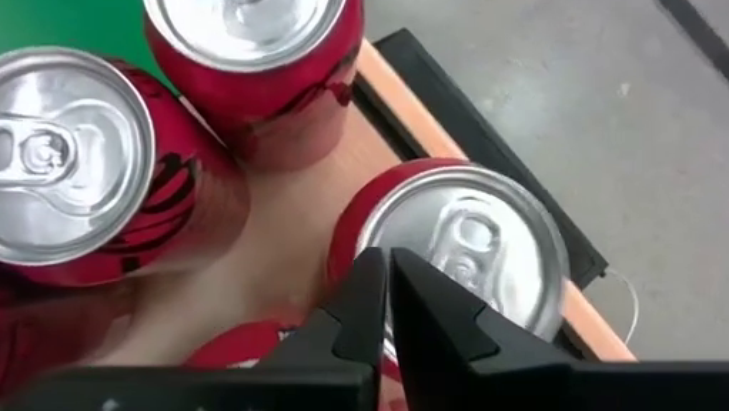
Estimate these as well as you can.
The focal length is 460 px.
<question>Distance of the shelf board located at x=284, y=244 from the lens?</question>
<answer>Roughly 0.234 m.</answer>
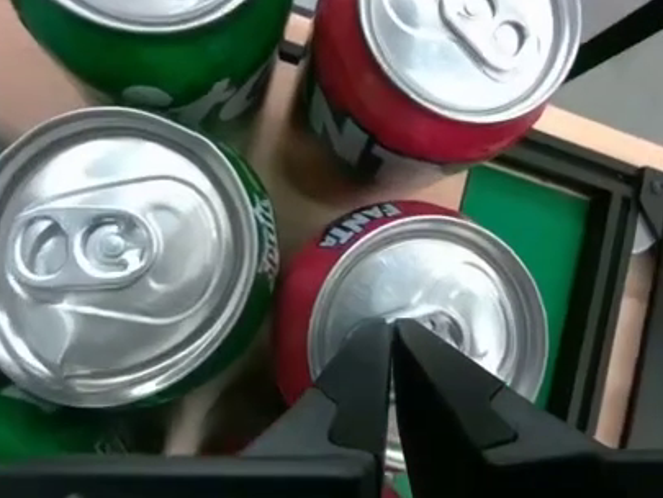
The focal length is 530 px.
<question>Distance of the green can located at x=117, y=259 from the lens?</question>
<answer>Roughly 0.101 m.</answer>
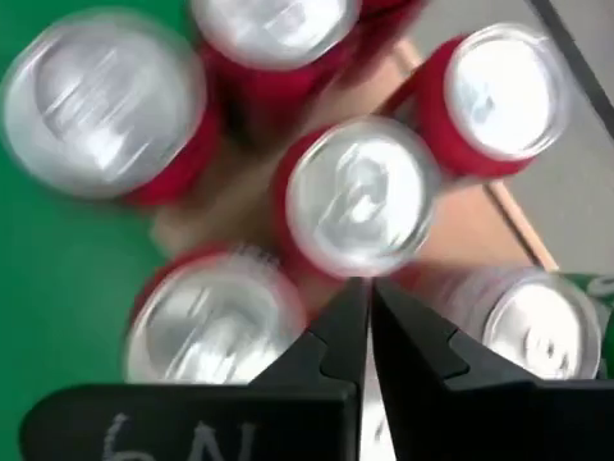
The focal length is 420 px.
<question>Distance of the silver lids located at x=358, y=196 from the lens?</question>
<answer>Roughly 0.149 m.</answer>
